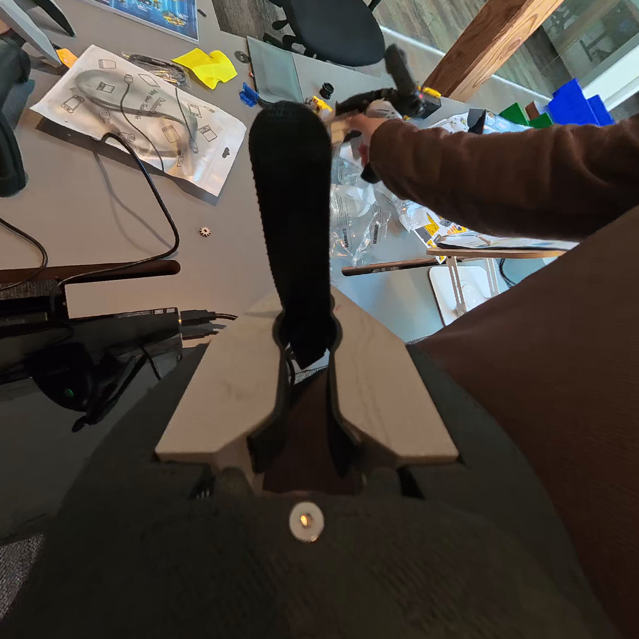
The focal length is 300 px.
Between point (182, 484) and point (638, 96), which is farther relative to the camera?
point (638, 96)

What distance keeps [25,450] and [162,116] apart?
41.7cm

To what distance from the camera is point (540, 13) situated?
4.018 feet

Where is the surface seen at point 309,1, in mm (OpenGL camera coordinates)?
(-42, 1323, -1206)

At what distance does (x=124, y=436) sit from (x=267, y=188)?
6.5 cm

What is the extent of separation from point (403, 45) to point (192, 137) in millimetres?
3106

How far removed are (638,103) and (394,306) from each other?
23.287 feet

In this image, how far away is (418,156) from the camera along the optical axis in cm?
39.7

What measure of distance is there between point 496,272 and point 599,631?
36.85 inches

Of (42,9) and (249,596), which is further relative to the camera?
(42,9)

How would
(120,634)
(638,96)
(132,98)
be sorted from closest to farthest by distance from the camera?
1. (120,634)
2. (132,98)
3. (638,96)

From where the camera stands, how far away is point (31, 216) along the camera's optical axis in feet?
1.012

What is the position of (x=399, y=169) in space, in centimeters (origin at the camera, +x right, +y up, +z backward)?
(11.2, 21.2, -41.7)

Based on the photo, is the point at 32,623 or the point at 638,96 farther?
the point at 638,96

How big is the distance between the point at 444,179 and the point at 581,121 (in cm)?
126.8

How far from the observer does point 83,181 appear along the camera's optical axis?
1.125 ft

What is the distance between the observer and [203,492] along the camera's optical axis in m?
0.061

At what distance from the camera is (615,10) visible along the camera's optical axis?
3.490 m

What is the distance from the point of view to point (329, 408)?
0.256ft

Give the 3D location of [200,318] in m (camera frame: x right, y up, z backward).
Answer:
(-0.135, 0.003, -0.331)

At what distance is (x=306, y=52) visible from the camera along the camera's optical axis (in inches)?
54.25

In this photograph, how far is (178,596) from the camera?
42 millimetres

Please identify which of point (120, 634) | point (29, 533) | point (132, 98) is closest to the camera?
point (120, 634)
